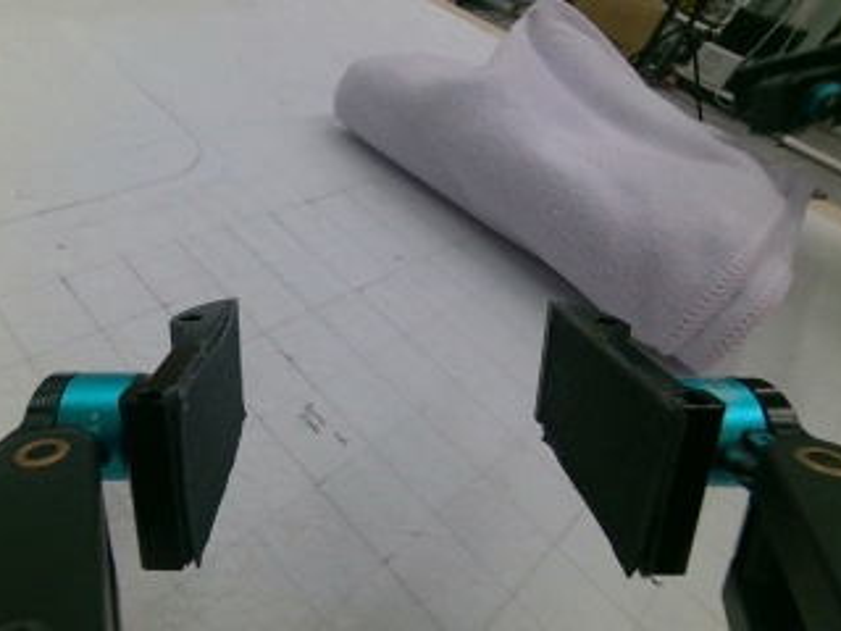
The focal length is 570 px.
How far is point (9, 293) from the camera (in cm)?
16.0
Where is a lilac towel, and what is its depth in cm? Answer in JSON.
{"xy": [613, 185], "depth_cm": 20.9}
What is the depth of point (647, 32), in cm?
238.8
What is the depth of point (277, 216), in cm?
21.6
